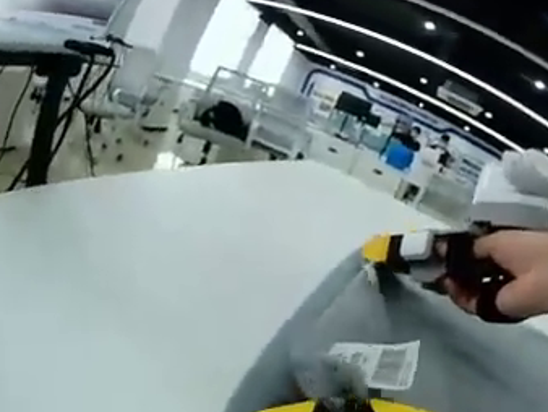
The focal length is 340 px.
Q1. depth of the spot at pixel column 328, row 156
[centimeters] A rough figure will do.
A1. The camera is 280 centimeters from the spot at pixel column 328, row 156.

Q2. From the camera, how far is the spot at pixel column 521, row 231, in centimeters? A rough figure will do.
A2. 21 centimeters, roughly.

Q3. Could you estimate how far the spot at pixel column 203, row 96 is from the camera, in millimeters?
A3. Looks like 2678 millimeters.

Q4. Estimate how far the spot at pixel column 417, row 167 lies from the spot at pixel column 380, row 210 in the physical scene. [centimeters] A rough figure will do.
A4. ~260 centimeters

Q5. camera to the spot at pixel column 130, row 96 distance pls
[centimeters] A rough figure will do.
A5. Roughly 280 centimeters.

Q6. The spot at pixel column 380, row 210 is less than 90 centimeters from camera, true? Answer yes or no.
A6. yes

